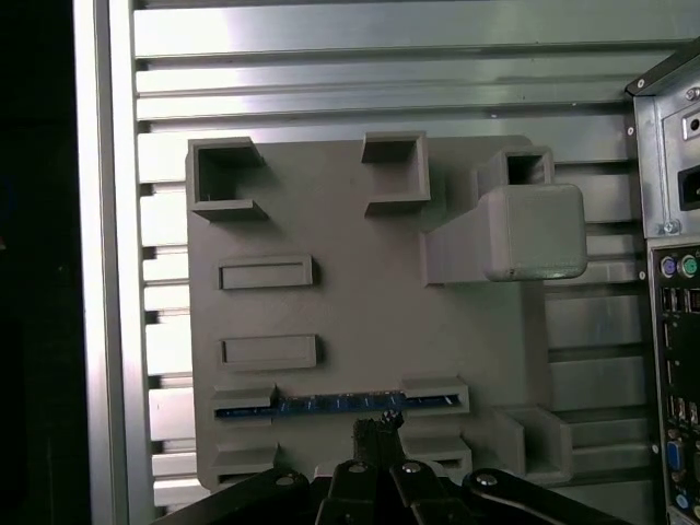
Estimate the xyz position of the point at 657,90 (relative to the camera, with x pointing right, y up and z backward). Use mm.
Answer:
(191, 110, -264)

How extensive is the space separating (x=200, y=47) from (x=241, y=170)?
8.6cm

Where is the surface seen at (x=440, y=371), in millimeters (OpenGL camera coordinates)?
(56, -63, -264)

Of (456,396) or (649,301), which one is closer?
(456,396)

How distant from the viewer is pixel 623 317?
27.7cm

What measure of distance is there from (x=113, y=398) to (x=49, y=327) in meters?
0.933

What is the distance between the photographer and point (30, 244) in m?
1.016

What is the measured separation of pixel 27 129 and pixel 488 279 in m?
1.253

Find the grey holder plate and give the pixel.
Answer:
[361,242]

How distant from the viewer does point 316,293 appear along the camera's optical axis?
10.30 inches

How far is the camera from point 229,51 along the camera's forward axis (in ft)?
0.896

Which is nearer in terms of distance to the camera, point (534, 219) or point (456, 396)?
point (534, 219)

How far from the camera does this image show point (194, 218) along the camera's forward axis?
0.861 ft

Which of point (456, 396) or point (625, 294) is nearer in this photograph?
point (456, 396)

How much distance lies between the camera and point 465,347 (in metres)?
0.266

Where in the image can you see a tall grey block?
(525, 230)

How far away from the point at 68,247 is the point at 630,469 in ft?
3.740

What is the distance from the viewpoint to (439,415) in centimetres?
26.3

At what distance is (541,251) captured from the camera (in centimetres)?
12.8
